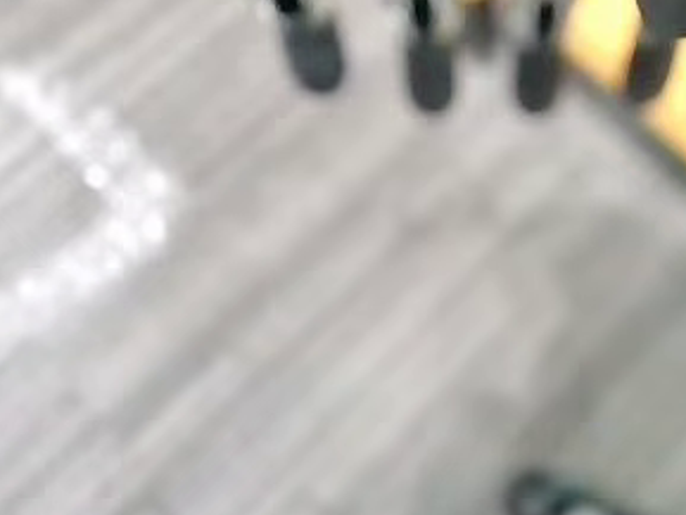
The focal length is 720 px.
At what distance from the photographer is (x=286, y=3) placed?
6.31 inches

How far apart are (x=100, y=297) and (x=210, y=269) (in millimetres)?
96

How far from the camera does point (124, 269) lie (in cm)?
65.1

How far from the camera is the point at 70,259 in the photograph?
663mm

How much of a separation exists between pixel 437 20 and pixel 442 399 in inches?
16.53

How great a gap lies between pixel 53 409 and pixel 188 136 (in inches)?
10.18

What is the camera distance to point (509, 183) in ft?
1.974

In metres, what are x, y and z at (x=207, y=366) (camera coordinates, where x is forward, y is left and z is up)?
(0.613, 0.110, -0.090)

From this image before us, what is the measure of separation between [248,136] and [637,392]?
1.323 feet

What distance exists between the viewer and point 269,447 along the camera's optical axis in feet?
1.918

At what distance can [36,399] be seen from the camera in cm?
63.5

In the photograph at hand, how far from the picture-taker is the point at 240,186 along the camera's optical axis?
649 mm

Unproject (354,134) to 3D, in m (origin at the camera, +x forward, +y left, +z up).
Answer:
(0.641, -0.012, 0.111)

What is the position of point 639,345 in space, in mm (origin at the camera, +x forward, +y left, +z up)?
(546, -239, -71)

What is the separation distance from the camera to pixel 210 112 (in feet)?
2.215

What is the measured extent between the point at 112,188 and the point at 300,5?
546 mm

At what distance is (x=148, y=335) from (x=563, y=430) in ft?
1.159

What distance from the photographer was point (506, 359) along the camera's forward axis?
0.564 metres
